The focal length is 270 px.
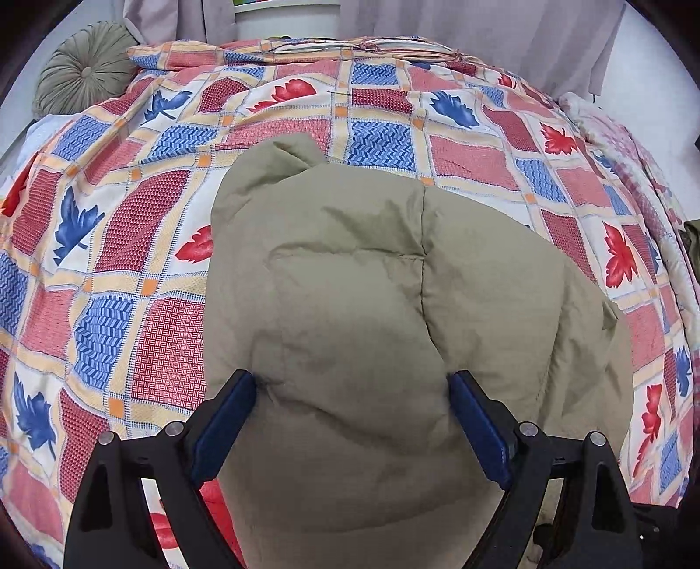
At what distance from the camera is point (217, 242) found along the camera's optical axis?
0.138 m

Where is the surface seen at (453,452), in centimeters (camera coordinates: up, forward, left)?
(-6.2, 9.0, -4.0)

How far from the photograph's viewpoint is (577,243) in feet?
1.031

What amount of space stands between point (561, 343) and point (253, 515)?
16.3 centimetres

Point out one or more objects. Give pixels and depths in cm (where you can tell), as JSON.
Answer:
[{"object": "patchwork bedspread", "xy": [131, 228], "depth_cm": 23.3}, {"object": "round green cushion", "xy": [82, 64]}]

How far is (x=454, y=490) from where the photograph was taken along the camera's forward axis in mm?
85

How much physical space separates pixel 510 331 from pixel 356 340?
0.214ft

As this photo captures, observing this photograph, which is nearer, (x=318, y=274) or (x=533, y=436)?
(x=533, y=436)

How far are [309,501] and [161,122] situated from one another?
20.95 inches

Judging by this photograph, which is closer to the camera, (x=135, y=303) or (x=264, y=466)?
(x=264, y=466)

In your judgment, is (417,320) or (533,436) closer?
(533,436)

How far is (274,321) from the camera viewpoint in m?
0.104

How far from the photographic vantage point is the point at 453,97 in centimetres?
37.8

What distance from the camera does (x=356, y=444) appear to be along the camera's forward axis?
3.64 inches

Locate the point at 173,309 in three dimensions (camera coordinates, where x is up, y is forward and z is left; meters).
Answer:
(-0.009, 0.204, 0.162)

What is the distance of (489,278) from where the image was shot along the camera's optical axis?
4.13 inches

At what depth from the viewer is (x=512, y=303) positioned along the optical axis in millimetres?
101

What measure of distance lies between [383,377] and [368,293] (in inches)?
1.29
